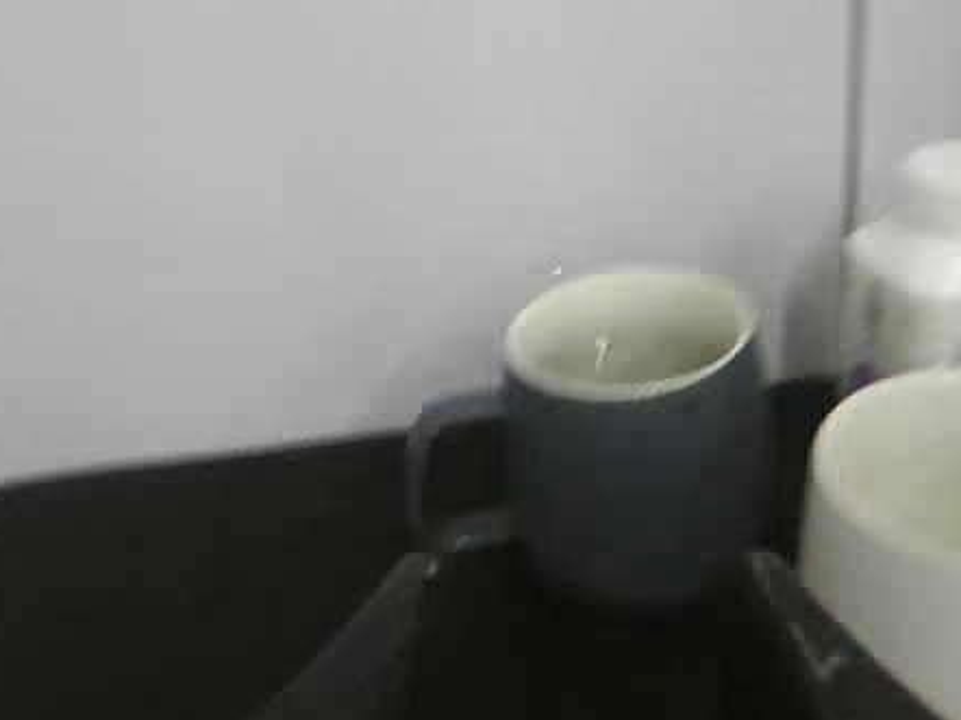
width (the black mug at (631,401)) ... 107 millimeters
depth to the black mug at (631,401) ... 294 millimeters
